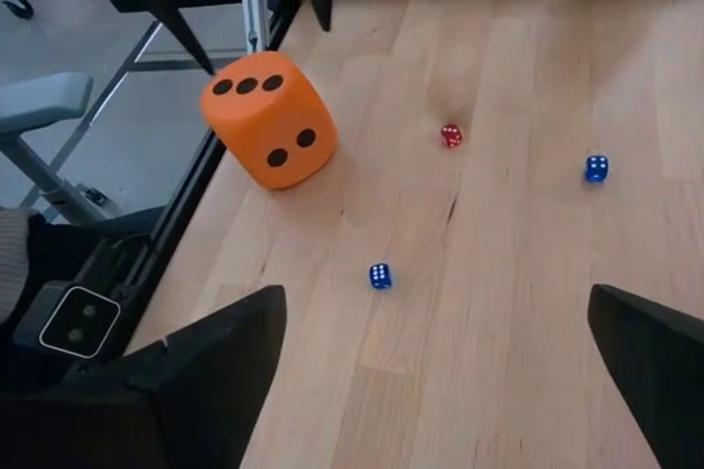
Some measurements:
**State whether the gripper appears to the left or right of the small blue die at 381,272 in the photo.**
right

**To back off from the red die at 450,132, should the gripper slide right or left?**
left

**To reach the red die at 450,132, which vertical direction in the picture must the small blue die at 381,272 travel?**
up

